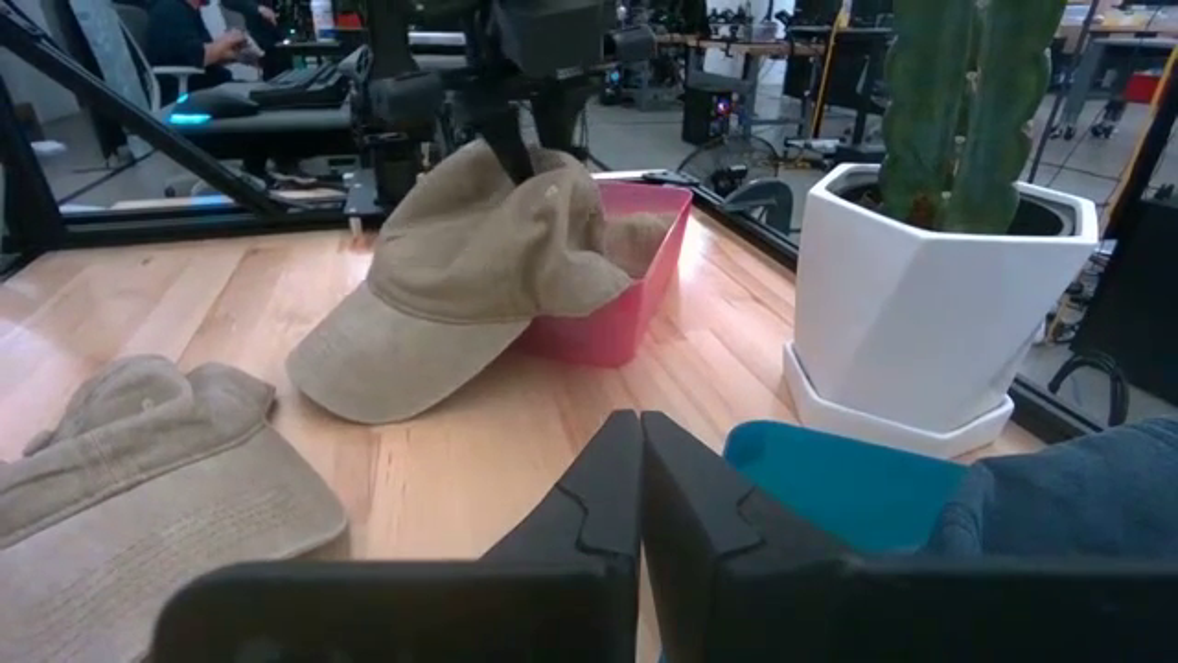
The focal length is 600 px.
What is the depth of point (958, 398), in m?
0.32
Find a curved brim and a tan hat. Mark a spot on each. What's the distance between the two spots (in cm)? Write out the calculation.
Curved brim: at (378, 361), depth ≈ 37.2 cm
Tan hat: at (488, 260), depth ≈ 34.9 cm
Difference across the image ≈ 9.4 cm
Depth difference = 37.2 - 34.9 = 2.3 cm
Total distance = sqrt(difference across the image^2 + depth difference^2) = sqrt(9.4^2 + 2.3^2) = 9.7 cm
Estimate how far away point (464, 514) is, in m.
0.30
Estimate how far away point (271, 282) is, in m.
0.55
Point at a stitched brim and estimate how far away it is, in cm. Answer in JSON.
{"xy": [243, 507], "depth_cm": 28.3}
